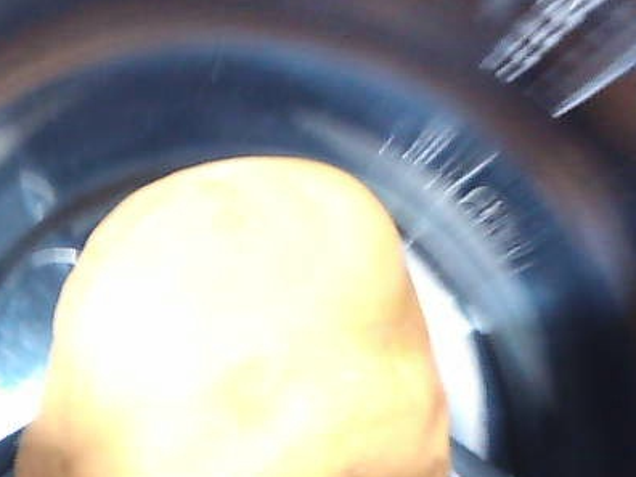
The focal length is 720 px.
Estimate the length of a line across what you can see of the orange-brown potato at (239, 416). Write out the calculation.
True size: about 5.2 cm
Endpoints: (38, 418), (445, 415)
Size in pixels = sqrt((445 - 38)^2 + (418 - 415)^2) = 407 px
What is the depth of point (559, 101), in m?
0.129
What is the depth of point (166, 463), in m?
0.079
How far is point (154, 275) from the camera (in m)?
0.086
